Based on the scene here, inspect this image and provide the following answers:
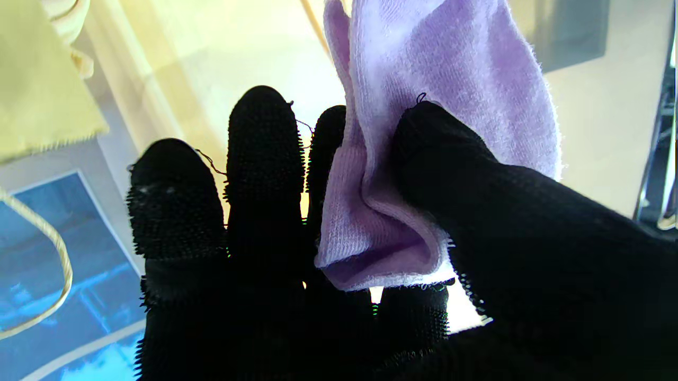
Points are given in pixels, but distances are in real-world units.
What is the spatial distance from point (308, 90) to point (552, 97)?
2.064ft

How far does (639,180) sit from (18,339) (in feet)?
4.728

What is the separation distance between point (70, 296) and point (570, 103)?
1.058 m

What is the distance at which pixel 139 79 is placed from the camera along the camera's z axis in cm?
39.0

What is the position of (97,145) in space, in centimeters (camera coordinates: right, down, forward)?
(-29.0, -6.0, 35.2)

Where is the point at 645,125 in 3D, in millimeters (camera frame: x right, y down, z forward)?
(887, -196, 810)

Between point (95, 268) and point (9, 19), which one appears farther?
point (95, 268)

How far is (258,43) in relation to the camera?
45.3 cm

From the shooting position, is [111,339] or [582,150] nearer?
[111,339]

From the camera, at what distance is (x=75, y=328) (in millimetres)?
356

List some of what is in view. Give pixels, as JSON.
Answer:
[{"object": "lilac sock", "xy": [466, 78]}]

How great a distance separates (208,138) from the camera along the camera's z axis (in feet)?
1.352

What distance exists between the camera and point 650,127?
0.816m

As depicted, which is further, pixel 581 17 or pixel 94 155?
pixel 581 17

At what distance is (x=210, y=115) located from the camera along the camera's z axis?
0.417 metres

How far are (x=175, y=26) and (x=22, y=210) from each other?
0.990 feet

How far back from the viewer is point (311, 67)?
48.5cm

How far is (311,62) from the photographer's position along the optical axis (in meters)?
0.486
